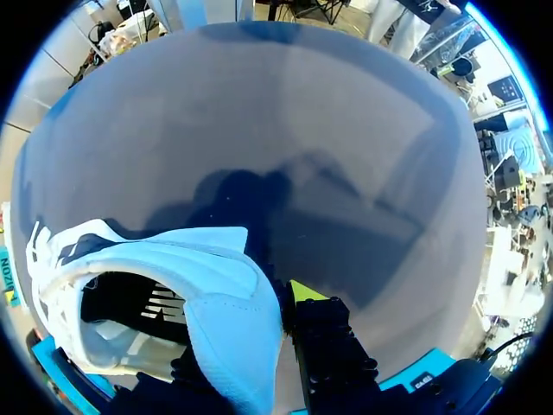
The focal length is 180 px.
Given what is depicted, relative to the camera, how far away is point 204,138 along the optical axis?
157mm

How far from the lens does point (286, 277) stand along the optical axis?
6.54 inches

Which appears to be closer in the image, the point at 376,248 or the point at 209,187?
the point at 209,187

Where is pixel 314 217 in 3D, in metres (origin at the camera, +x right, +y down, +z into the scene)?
(0.037, 0.005, 0.169)

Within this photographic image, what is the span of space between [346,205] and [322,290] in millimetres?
89

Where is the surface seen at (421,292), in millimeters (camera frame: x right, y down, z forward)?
(222, 123, 191)

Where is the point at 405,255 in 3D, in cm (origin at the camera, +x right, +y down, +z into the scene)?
(16.6, 5.6, 18.5)

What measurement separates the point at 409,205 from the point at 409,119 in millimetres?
129

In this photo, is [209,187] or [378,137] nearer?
[209,187]

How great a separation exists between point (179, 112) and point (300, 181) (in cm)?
14.6

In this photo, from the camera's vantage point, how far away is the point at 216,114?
158 millimetres

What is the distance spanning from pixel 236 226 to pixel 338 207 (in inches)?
3.89

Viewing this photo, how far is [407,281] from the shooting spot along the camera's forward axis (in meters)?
0.186

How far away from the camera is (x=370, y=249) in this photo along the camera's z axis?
17.7 centimetres

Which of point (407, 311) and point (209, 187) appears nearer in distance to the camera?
point (209, 187)

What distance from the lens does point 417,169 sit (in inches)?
7.41

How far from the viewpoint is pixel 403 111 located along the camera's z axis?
187 millimetres

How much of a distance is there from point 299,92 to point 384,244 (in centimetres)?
19.5

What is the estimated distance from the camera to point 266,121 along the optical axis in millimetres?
164

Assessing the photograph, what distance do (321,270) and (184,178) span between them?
159 mm

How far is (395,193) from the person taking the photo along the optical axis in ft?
0.597
